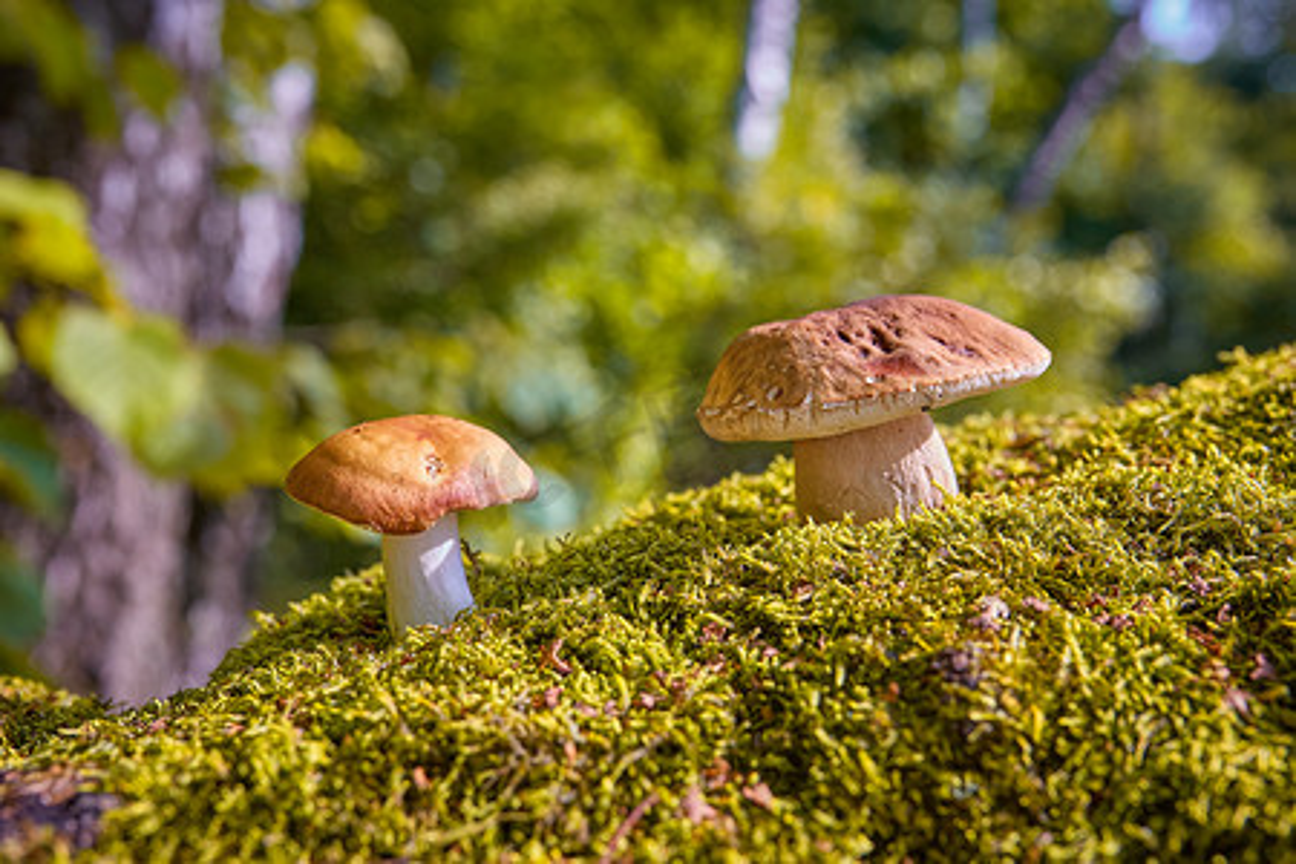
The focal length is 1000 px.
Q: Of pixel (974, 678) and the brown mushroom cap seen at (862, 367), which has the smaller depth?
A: pixel (974, 678)
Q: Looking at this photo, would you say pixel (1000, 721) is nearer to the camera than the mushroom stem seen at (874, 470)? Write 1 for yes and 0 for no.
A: 1
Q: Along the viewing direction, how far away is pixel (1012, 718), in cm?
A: 21.1 cm
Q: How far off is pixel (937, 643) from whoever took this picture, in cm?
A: 22.7 cm
